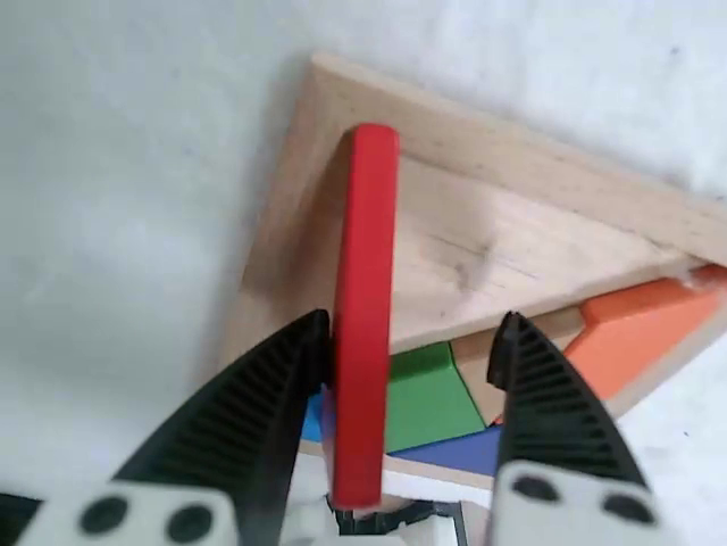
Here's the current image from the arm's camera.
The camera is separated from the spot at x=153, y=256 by 13.1 centimetres.
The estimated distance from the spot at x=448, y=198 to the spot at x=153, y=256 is 7.6 centimetres.
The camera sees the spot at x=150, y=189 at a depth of 11.9 centimetres.
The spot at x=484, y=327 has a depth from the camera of 13.3 centimetres.
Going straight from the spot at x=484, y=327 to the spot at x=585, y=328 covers 2.4 centimetres.
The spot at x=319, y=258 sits 12.2 centimetres from the camera.
